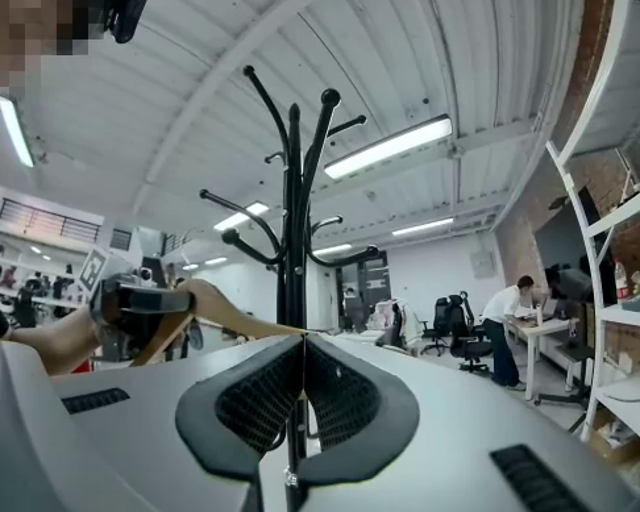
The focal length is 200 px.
Estimate the real-world distance between the coat rack at (294,233) and the spot at (136,132). [feet] No need to be exact. 8 ft.
From this vantage point, how far off is the coat rack at (294,233) in feet? No need to be exact. 1 ft.
What's the camera-distance offset of the spot at (202,219) beyond the spot at (285,108) in feet? No need to be exact. 7 ft.
Check whether the distance from the camera to the spot at (262,66) is below 2 ft. True or false? False.
